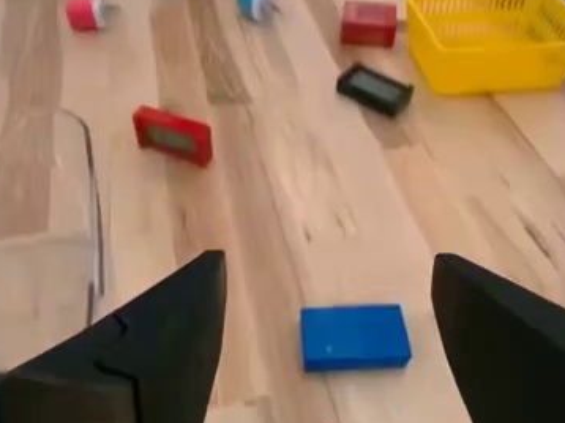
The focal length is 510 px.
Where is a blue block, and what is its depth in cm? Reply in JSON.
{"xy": [354, 336], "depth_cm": 30.1}
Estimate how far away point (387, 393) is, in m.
0.295
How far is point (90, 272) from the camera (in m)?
0.344
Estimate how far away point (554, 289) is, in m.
0.344
